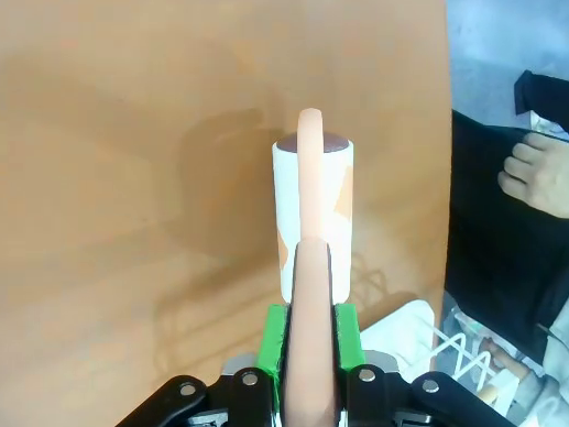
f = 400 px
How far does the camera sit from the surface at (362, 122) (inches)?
About 10.8 inches.

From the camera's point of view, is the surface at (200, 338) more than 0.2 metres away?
Yes.

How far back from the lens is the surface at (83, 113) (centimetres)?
About 19.1 centimetres.

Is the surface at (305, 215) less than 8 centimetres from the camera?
No.

